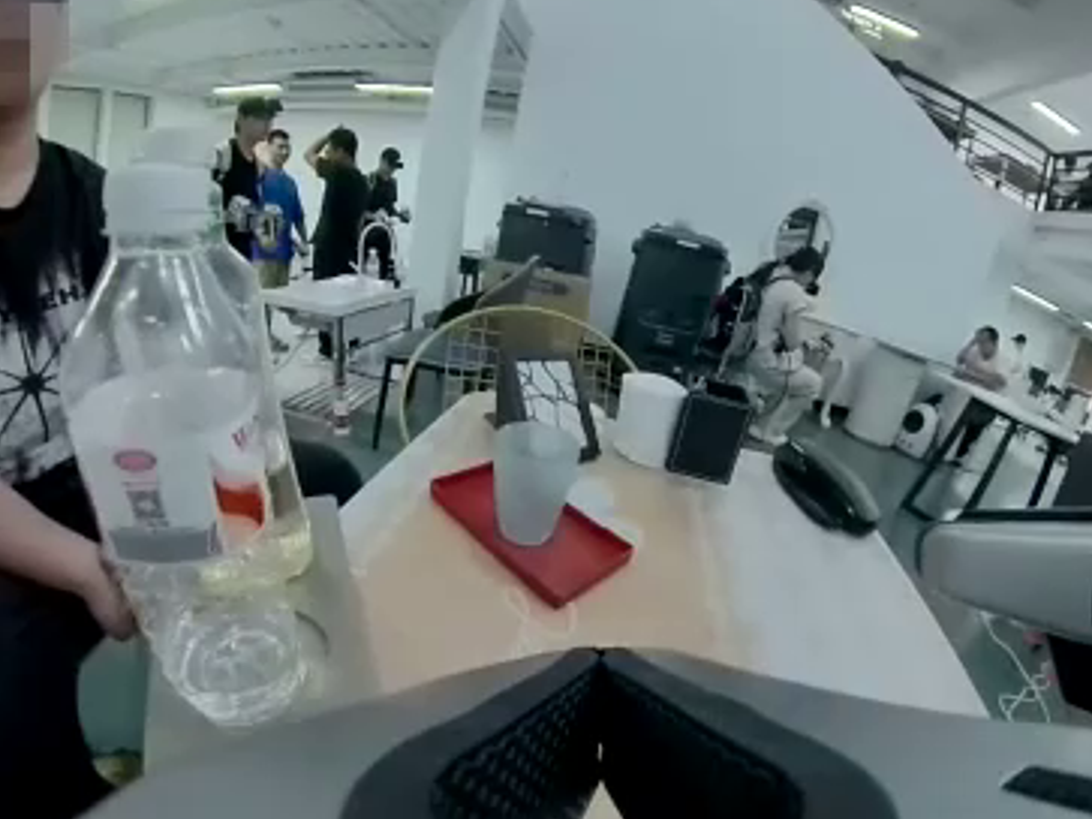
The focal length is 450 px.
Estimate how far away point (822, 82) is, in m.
2.561
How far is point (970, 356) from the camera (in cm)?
295.2
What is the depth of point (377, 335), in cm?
204.4
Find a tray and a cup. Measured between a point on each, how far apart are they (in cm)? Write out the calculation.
Tray: pixel (561, 570), depth ≈ 39.3 cm
Cup: pixel (533, 453), depth ≈ 41.0 cm
Offset in the image plane ≈ 10.7 cm
Depth offset = 41.0 - 39.3 = 1.7 cm
Total distance = sqrt(offset in the image plane^2 + depth offset^2) = sqrt(10.7^2 + 1.7^2) = 10.8 cm
